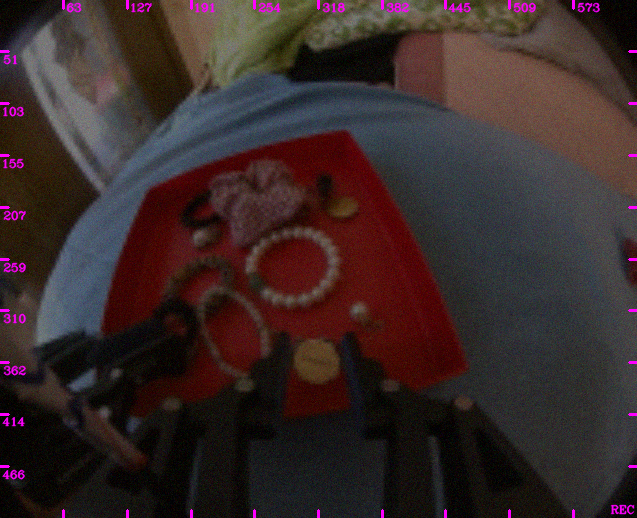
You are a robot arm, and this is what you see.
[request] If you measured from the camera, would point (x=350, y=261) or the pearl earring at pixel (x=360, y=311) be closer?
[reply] the pearl earring at pixel (x=360, y=311)
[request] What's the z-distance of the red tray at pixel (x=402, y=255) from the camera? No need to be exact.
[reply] 16cm
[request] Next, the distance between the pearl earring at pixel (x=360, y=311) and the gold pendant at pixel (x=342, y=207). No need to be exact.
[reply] 10cm
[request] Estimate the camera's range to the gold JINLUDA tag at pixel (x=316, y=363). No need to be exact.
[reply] 11cm
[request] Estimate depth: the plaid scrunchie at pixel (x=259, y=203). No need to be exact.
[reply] 17cm
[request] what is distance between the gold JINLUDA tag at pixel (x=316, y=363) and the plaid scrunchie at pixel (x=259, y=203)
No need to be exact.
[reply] 12cm
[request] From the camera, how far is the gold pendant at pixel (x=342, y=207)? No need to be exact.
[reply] 20cm
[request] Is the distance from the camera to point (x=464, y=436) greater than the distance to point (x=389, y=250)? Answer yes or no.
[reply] no
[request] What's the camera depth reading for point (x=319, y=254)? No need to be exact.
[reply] 18cm
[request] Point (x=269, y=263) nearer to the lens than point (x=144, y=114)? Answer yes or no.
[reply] yes
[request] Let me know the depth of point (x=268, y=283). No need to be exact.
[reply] 17cm
